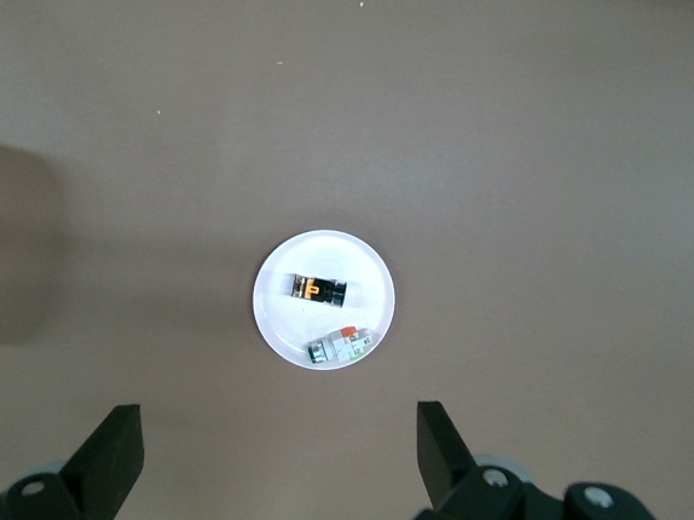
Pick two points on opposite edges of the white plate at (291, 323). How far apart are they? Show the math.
True size ≈ 18.2 cm
Opposite edges: (261, 330), (386, 268)
Size in pixels = √((386 − 261)² + (330 − 268)²) = 140 px
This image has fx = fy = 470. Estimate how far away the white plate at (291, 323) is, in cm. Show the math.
Distance = focal length × true size ÷ size in pixels = 470 × 18.2 ÷ 140 = 61.1 cm
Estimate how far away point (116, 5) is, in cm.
58.7
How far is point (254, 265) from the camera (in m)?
0.62
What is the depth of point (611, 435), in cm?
65.5
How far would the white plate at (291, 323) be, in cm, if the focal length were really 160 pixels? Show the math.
Distance = focal length × true size ÷ size in pixels = 160 × 18.2 ÷ 140 = 20.8 cm
